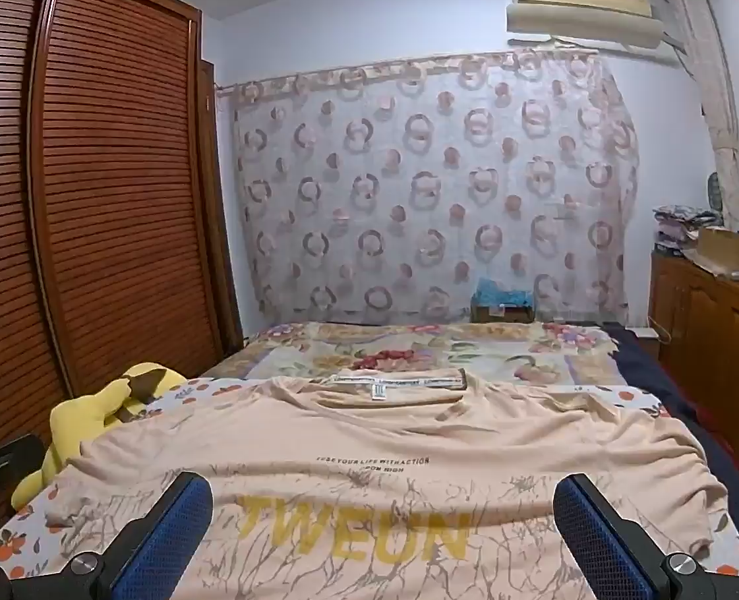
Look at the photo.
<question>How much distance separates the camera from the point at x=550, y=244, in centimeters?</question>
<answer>Its depth is about 195.5 centimeters.</answer>
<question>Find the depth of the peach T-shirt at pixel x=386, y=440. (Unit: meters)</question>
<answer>Depth: 0.370 meters.</answer>
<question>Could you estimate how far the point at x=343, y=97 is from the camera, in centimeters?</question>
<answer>202.3 centimeters, roughly.</answer>
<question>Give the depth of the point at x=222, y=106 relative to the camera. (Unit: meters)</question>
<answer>2.167 meters from the camera.</answer>
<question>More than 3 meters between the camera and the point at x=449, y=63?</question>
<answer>No</answer>
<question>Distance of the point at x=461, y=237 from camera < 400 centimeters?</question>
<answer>Yes</answer>
